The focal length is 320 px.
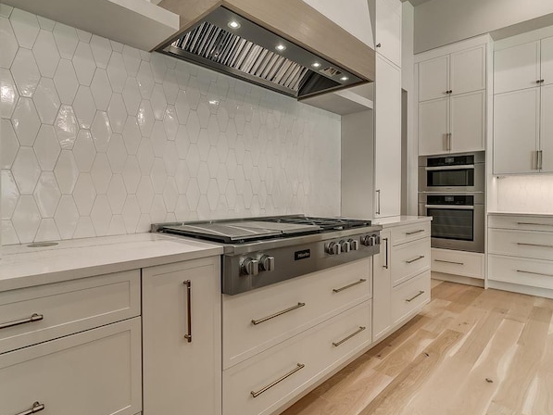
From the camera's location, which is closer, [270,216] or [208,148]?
[208,148]

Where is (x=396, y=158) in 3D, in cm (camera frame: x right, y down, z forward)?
(111, -45, 293)

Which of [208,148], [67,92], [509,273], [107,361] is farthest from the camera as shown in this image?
[509,273]

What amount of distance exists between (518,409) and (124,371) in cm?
187

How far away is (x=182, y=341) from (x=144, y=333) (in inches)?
5.8

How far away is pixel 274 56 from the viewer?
1.98 metres

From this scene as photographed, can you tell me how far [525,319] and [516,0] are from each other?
3.23 meters

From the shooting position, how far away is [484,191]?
359 cm

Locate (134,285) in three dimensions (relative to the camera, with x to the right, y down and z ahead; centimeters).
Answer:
(-43, 24, 98)

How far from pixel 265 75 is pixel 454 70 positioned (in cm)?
289

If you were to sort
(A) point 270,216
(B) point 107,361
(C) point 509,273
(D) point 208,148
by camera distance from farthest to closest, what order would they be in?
(C) point 509,273
(A) point 270,216
(D) point 208,148
(B) point 107,361

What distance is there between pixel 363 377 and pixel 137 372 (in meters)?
1.40

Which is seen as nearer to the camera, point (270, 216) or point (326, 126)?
point (270, 216)

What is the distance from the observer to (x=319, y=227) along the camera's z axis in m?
1.66

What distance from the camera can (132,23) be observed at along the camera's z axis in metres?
1.38

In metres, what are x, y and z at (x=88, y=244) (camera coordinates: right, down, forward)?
(-0.75, 0.15, 1.29)

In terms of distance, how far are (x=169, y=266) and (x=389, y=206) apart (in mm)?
2240

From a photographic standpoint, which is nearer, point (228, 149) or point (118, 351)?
point (118, 351)

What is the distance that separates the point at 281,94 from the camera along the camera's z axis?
2329 mm

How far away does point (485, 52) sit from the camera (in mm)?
3555

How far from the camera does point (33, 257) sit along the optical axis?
101 cm

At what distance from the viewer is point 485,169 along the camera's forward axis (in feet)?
11.7

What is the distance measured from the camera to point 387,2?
105 inches
